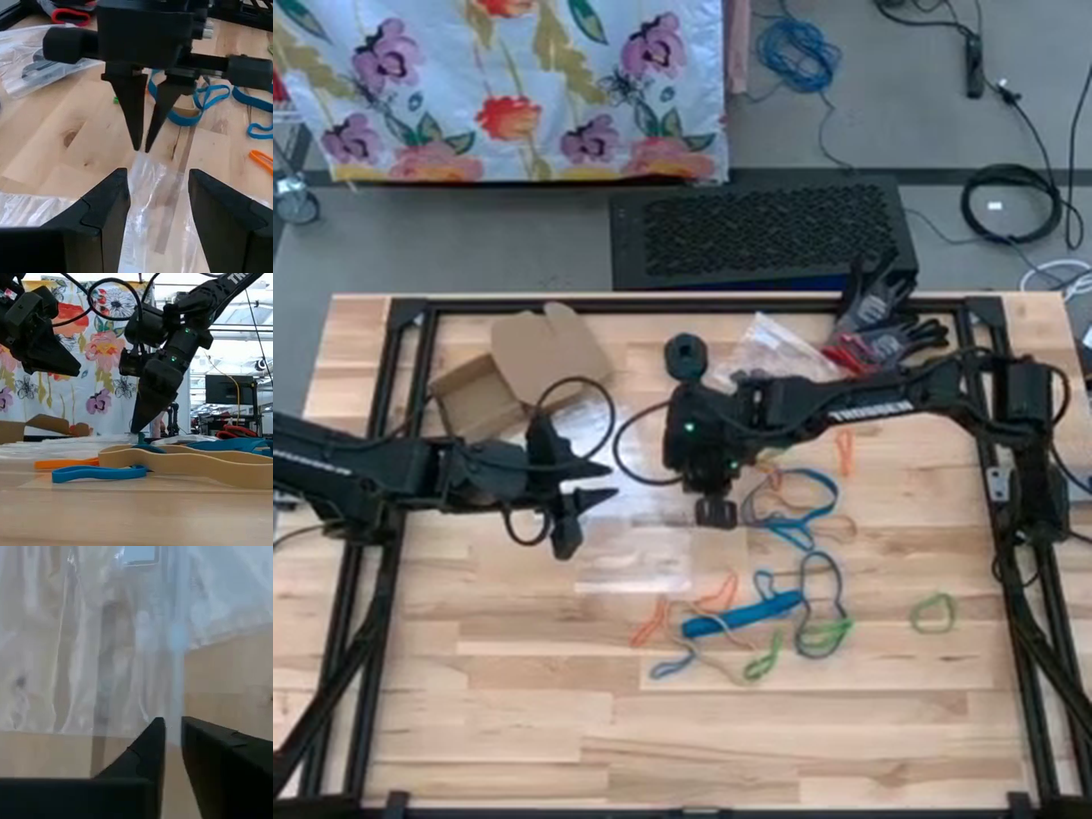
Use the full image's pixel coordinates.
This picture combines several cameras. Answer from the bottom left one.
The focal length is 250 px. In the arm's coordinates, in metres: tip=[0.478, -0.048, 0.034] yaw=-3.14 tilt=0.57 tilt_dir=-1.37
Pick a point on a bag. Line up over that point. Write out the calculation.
Bag: pixel (95, 637)
Spot straight below the gripper: (175, 727)
Gap right in the picture ≈ -0.049 m
Gap up in the picture ≈ 0.056 m
Picture right, in the arm's axes = (cos(yaw), sin(yaw)) = (cos(-3.14), sin(-3.14)) = (-1.000, -0.002)
Picture up, in the arm's axes = (-sin(yaw), cos(yaw)) = (0.002, -1.000)
Move = gap right · picture right + gap up · picture up = -0.049 · (-1.000, -0.002) + 0.056 · (0.002, -1.000) = (0.049, -0.056) m
Goal = tip + move = (0.478, -0.048) + (0.049, -0.056) = (0.527, -0.104) m
Length of the move = √(0.049² + (-0.056)²) = 0.074 m
Lined up before moving (within 0.02 m)? 0.074 ≥ 0.02, so no
